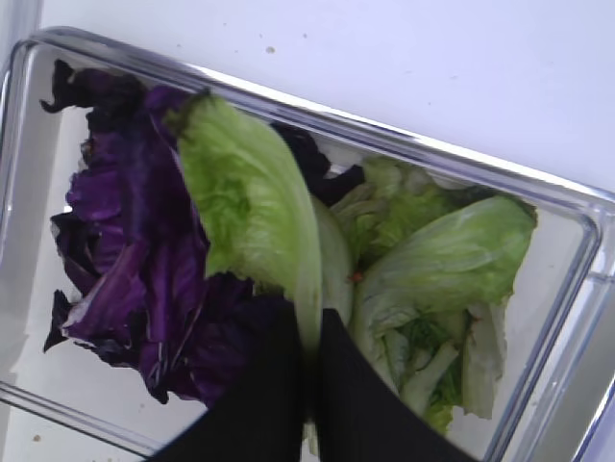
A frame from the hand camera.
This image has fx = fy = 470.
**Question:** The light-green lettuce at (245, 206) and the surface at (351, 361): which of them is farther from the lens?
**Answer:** The light-green lettuce at (245, 206)

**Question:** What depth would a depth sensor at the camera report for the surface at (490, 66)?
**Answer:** 181 mm

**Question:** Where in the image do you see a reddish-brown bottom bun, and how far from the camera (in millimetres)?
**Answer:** No reddish-brown bottom bun visible

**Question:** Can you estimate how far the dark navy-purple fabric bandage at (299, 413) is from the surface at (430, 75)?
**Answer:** No dark navy-purple fabric bandage visible

